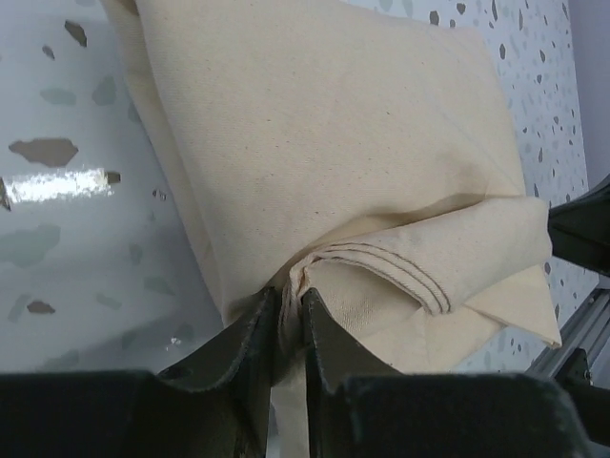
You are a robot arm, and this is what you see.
the surface at <415, 141> z-depth:
187 mm
depth to the surface at <342, 166>:
160 mm
the surface at <568, 122> observed depth:
553 mm
